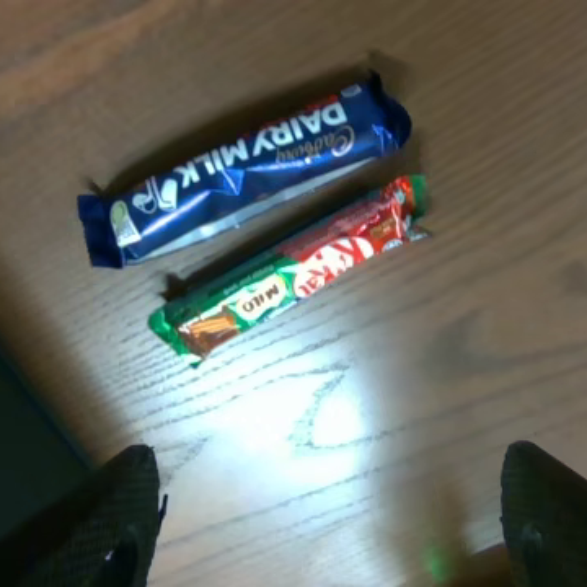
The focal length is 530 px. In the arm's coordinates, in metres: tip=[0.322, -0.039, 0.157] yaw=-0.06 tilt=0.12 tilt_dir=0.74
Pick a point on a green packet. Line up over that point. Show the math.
Green packet: at (286, 274)
Where the gripper would land: (298, 257)
Error right in the image ≈ -0.006 m
Error up in the image ≈ -0.007 m
Image right, in the arm's axes = (cos(yaw), sin(yaw)) = (cos(-0.06), sin(-0.06)) = (0.998, -0.060)
Image up, in the arm's axes = (-sin(yaw), cos(yaw)) = (0.060, 0.998)
Move = error right × image right + error up × image up = -0.006 × (0.998, -0.060) + (-0.007) × (0.060, 0.998) = (-0.006, -0.007) m
Target = tip + move = (0.322, -0.039) + (-0.006, -0.007) = (0.316, -0.046) m
Length of the move = √((-0.006)² + (-0.007)²) = 0.009 m
Already lined up (within 0.02 m)? 0.009 < 0.02, so yes
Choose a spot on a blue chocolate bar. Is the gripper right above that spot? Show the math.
Blue chocolate bar: at (268, 168)
Where the gripper would land: (298, 257)
Error right in the image ≈ -0.011 m
Error up in the image ≈ 0.039 m
Image right, in the arm's axes = (cos(yaw), sin(yaw)) = (cos(-0.06), sin(-0.06)) = (0.998, -0.060)
Image up, in the arm's axes = (-sin(yaw), cos(yaw)) = (0.060, 0.998)
Move = error right × image right + error up × image up = -0.011 × (0.998, -0.060) + 0.039 × (0.060, 0.998) = (-0.009, 0.040) m
Target = tip + move = (0.322, -0.039) + (-0.009, 0.040) = (0.313, 0.001) m
Length of the move = √((-0.009)² + 0.040²) = 0.041 m
Lined up (within 0.02 m)? 0.041 ≥ 0.02, so no
